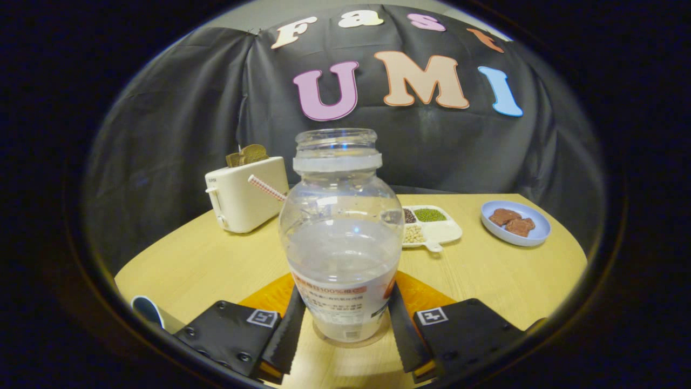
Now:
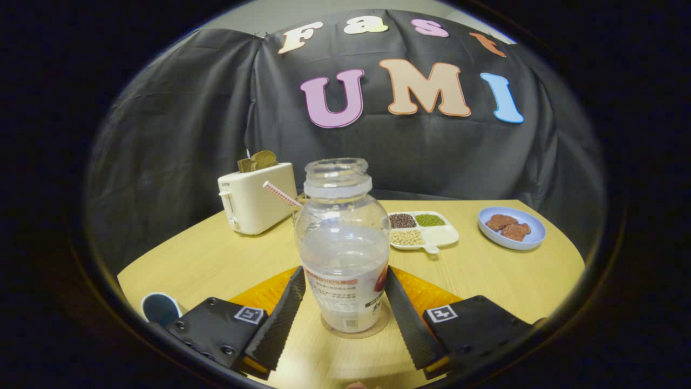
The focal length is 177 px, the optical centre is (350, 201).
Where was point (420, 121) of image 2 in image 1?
[417, 114]
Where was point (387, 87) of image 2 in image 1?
[382, 78]
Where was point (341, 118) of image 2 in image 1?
[335, 110]
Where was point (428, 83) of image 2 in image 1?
[425, 75]
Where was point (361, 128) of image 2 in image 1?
[355, 120]
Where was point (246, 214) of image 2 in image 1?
[235, 211]
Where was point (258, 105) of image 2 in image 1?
[250, 100]
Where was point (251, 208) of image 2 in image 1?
[239, 204]
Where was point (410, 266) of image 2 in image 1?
[409, 266]
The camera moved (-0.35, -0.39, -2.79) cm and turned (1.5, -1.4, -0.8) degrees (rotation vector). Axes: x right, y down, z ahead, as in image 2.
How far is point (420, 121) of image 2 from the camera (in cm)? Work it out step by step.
Same point in image 1: (417, 114)
Lens distortion: too large to triangulate
Depth ≈ 57.7 cm
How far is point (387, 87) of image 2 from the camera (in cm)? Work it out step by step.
Same point in image 1: (382, 78)
Lens distortion: too large to triangulate
Depth ≈ 56.3 cm
